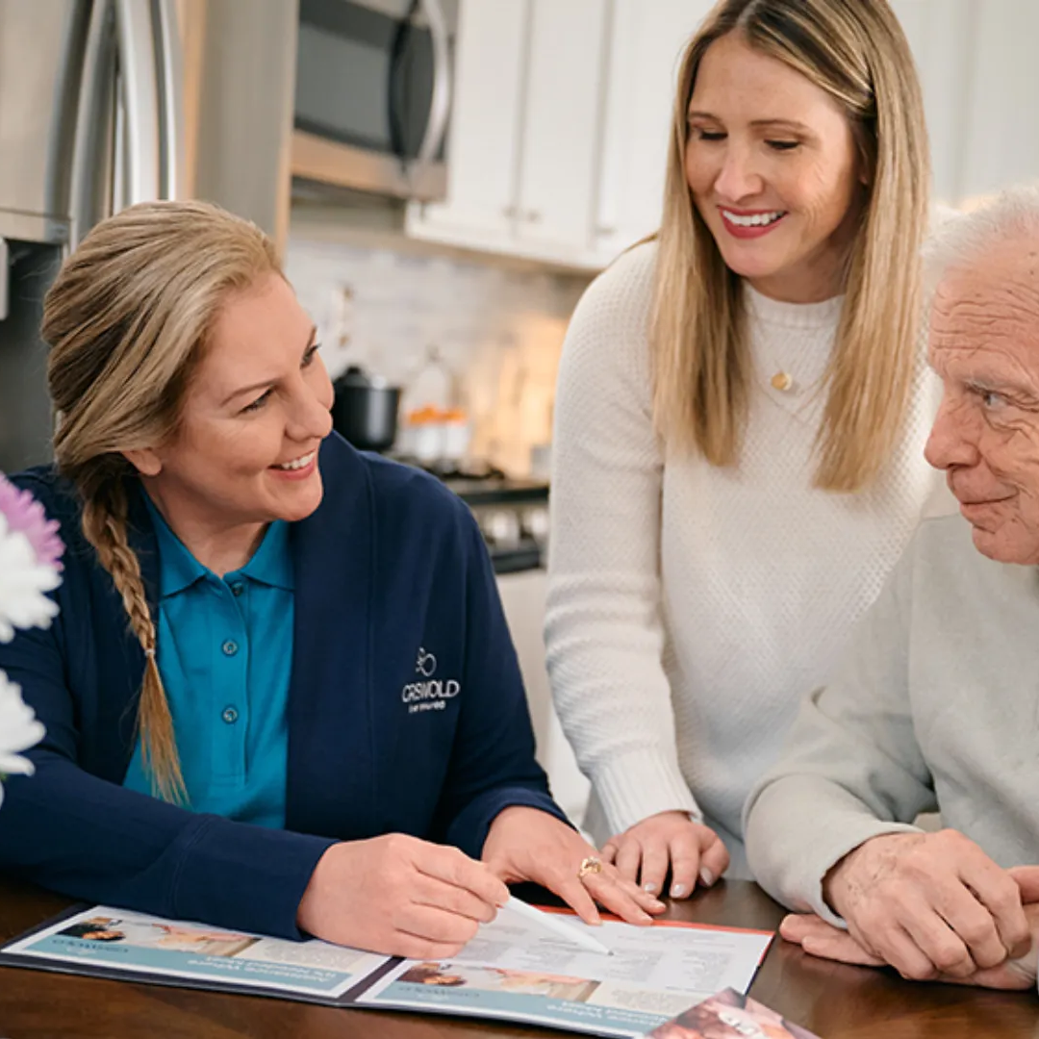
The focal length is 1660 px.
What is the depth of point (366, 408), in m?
3.939
